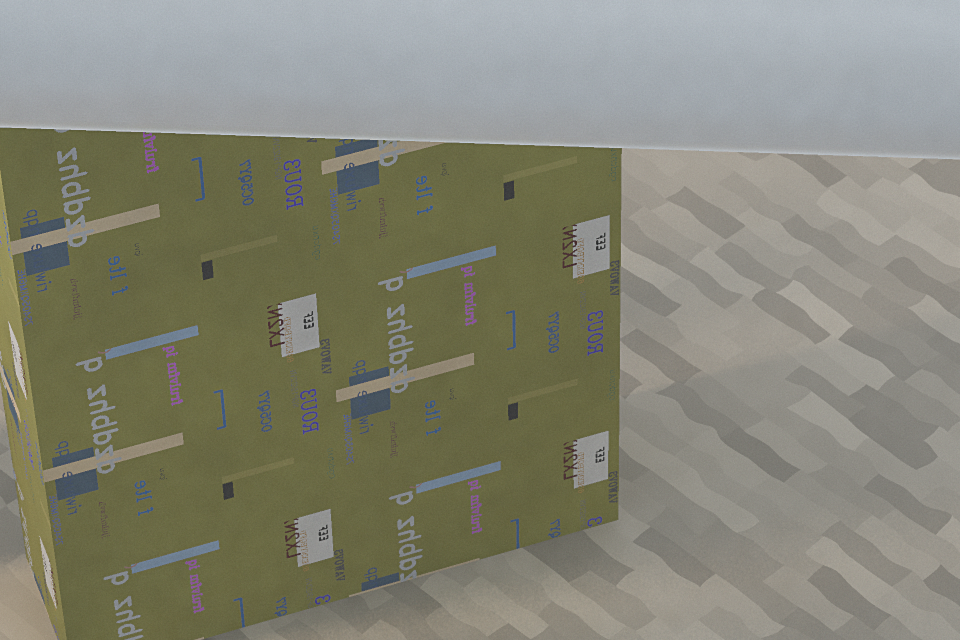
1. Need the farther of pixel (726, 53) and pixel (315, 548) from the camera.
pixel (315, 548)
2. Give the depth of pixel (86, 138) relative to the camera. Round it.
1.2 meters
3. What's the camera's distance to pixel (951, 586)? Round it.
1.4 meters
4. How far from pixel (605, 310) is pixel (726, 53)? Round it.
0.3 meters
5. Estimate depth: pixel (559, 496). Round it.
1.4 meters
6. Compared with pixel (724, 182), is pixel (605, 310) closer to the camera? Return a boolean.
true
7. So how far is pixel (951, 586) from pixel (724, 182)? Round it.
0.2 meters
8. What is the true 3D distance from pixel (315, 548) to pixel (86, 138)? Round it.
0.2 meters
